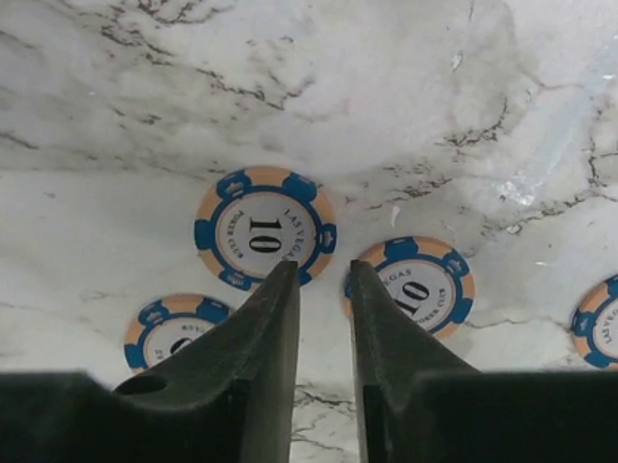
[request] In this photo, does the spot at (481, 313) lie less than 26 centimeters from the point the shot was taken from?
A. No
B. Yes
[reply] B. Yes
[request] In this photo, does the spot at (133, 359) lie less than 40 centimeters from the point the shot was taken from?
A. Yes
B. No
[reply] A. Yes
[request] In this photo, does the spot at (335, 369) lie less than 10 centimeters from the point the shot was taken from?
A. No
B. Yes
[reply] A. No
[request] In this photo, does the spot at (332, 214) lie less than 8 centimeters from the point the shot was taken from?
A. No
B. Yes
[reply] A. No
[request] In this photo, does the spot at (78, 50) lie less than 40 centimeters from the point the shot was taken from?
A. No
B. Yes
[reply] B. Yes
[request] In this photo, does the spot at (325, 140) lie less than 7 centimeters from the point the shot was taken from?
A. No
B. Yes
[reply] A. No
